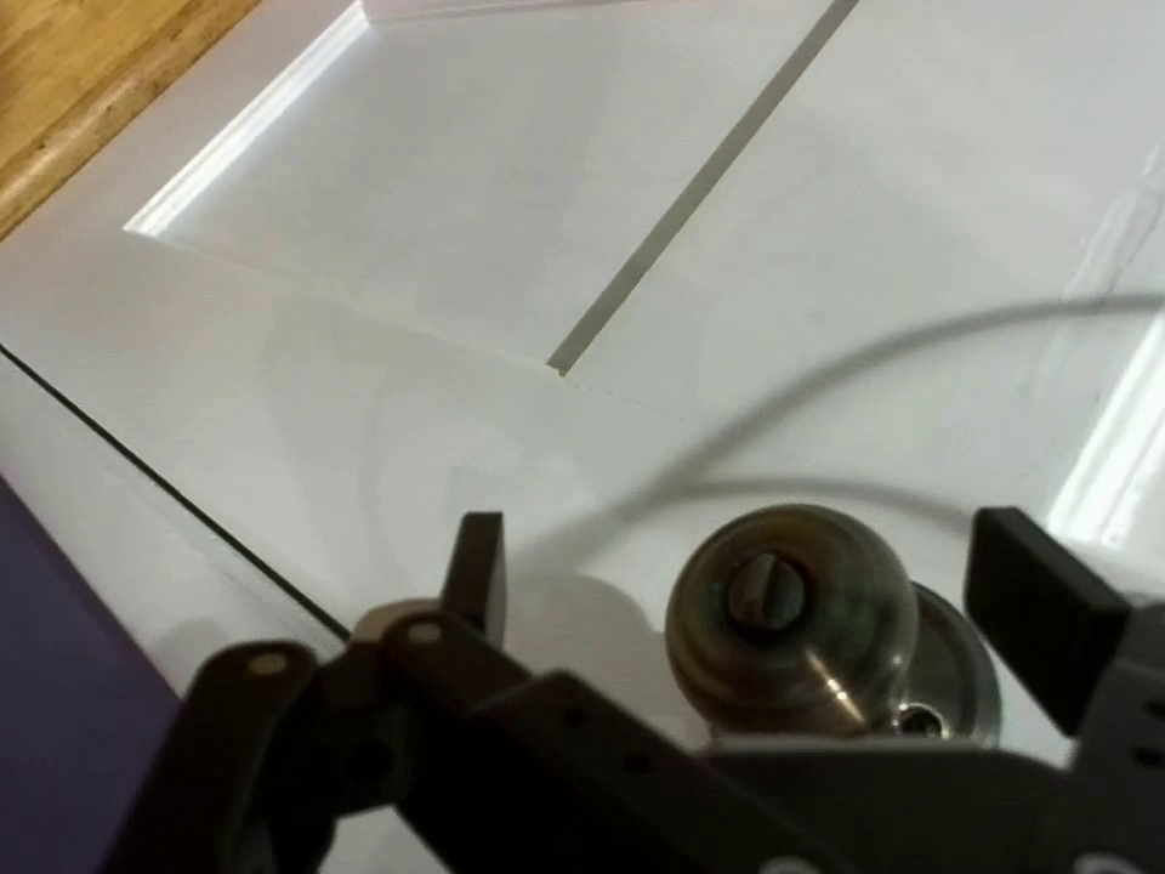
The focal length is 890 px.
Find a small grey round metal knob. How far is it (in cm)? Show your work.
Position in the image: (765, 596)
Endpoints: (728, 613), (802, 576)
Size in the image = sqrt((802 - 728)^2 + (613 - 576)^2) = 83 px
Physical size ≈ 1.7 cm
Depth = focal length * physical size / size in the image = 890 * 1.7 / 83 = 18.2 cm
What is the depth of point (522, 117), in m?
0.520
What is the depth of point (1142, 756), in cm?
8.5
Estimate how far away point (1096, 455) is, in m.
0.230
